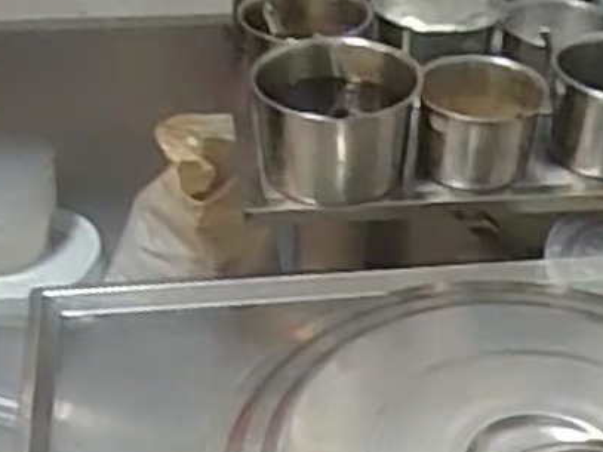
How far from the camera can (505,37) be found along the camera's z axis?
43.56 inches

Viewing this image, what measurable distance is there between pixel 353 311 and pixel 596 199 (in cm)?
26.6

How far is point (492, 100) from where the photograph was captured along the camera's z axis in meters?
1.025

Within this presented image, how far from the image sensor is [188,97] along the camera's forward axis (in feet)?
4.639

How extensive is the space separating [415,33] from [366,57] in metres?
0.098

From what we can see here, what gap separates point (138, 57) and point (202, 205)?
0.222 metres

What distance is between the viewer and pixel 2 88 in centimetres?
147.4

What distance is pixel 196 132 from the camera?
1.407m

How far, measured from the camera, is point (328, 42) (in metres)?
1.007

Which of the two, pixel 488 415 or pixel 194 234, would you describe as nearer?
pixel 488 415

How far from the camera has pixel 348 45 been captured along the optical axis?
3.314ft

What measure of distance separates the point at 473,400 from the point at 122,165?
0.823 meters

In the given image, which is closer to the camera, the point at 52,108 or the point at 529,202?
the point at 529,202

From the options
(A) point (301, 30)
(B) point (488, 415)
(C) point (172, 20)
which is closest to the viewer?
(B) point (488, 415)

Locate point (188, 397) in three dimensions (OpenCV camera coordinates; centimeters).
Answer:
(-9.1, 13.9, 87.5)

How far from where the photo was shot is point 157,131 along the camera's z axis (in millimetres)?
1430

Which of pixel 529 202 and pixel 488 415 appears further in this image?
pixel 529 202

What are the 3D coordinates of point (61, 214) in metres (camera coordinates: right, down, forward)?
(-0.340, -0.017, 1.543)

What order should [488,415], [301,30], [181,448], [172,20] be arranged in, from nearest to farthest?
[488,415]
[181,448]
[301,30]
[172,20]

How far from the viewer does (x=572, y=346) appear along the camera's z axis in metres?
0.837

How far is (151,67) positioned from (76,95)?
0.417ft

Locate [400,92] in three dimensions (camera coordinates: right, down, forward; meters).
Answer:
(0.089, -0.120, 0.995)

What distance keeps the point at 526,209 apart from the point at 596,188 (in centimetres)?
7.3
